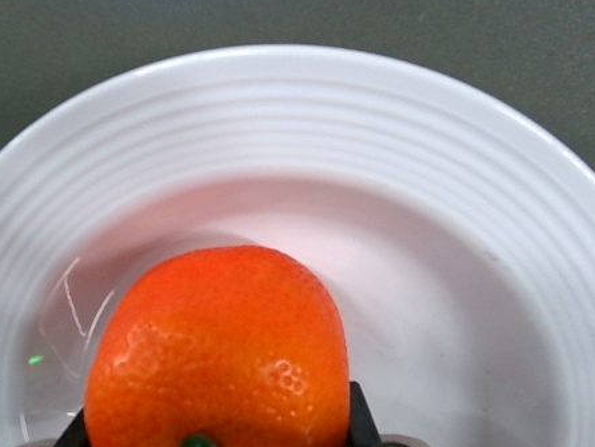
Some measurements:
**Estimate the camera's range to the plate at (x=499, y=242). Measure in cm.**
About 13.6 centimetres.

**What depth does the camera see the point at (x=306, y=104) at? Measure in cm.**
About 12.4 centimetres.

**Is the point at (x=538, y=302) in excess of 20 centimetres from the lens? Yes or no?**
No.

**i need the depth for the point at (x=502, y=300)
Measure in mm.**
About 144 millimetres.

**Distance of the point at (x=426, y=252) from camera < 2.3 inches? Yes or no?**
No.

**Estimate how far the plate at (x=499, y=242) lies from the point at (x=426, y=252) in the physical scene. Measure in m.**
About 0.020 metres.

